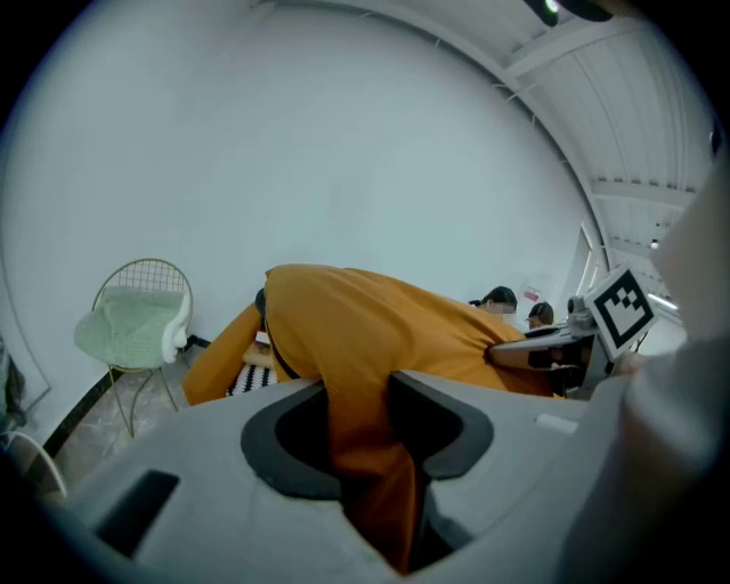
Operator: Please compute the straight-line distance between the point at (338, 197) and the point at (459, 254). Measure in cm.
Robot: 87.6 cm
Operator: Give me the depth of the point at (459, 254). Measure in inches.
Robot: 43.6 in
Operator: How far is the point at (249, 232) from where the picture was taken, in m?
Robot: 0.807 m
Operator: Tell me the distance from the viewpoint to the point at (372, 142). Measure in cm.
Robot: 79.4 cm
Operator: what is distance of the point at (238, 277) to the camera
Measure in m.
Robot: 0.866 m
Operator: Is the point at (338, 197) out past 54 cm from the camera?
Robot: yes
